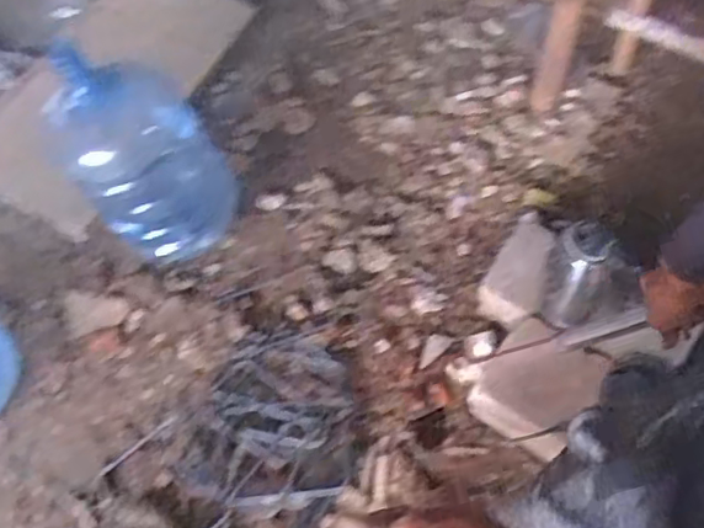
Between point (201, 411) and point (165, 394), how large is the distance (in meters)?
0.093

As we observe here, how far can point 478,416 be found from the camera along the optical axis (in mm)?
1482

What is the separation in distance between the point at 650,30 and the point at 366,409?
3.874 feet

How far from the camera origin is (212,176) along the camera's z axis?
1.780 m

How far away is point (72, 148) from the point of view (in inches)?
60.00

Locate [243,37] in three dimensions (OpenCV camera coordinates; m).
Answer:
(-0.301, -0.635, 2.159)

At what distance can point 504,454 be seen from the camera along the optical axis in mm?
1465

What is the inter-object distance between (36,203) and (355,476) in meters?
1.098

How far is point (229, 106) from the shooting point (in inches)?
79.96

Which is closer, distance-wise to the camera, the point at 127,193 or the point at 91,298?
the point at 127,193

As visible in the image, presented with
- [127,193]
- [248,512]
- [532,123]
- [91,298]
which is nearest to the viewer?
[248,512]

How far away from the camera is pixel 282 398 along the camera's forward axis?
5.073 feet

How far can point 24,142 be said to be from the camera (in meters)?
1.983

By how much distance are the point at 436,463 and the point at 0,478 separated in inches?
33.39

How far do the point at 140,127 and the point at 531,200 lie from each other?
0.914 metres

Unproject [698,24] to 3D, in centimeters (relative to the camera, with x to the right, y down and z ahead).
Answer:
(108.6, -75.5, 227.0)

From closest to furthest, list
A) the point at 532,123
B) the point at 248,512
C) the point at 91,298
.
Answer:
1. the point at 248,512
2. the point at 91,298
3. the point at 532,123

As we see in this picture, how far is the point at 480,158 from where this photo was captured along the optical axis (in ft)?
6.307

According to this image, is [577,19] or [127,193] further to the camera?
[577,19]

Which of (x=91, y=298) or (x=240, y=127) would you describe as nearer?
(x=91, y=298)

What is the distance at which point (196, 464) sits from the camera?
1466mm

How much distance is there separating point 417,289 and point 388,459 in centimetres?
40.8

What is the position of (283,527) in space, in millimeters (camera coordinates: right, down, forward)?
(-123, 481, 1370)
